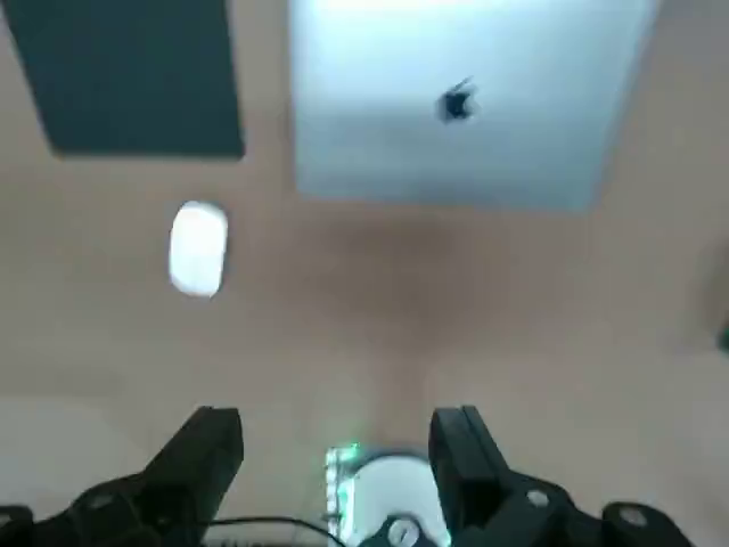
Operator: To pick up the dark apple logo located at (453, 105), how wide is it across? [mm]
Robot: 29 millimetres
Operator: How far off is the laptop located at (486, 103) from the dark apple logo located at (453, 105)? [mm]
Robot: 31 millimetres
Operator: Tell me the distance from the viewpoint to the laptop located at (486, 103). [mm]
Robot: 411 millimetres
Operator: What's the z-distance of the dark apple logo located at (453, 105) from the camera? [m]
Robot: 0.413 metres
